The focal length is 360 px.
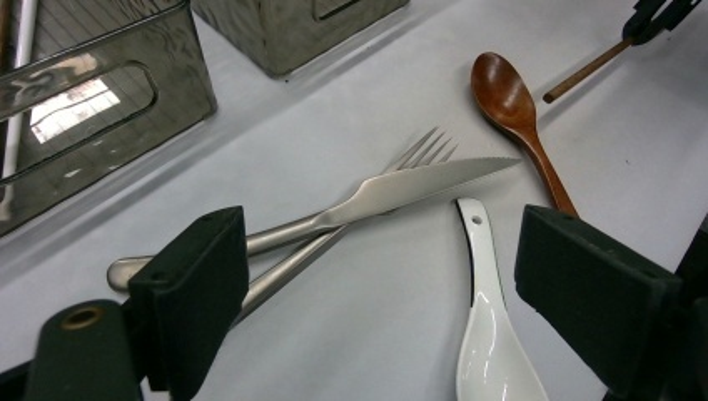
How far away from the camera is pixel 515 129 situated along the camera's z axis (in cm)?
23.8

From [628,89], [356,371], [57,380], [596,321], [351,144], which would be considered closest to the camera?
[57,380]

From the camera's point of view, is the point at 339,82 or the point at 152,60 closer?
the point at 152,60

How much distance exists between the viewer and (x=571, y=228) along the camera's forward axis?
0.081 m

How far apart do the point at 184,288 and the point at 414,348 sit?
0.142 meters

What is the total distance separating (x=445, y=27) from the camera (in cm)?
29.8

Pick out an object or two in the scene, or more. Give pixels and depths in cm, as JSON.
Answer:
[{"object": "steel knife", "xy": [399, 189], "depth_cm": 20.5}, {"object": "steel fork", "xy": [421, 151], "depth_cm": 23.7}]

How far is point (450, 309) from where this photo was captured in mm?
192

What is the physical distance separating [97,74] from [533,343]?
0.810ft

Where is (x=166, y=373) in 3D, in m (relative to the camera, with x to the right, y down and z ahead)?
(-0.034, 0.032, 0.066)

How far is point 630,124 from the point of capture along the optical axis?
0.268m

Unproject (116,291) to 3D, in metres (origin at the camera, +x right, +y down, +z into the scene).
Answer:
(-0.118, 0.045, 0.178)

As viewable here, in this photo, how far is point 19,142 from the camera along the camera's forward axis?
0.670 feet

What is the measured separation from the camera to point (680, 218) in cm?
23.3

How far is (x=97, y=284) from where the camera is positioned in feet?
0.588

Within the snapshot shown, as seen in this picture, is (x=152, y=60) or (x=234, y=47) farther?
(x=234, y=47)

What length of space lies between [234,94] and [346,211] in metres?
0.117

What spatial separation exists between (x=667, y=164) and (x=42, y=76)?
0.364 meters
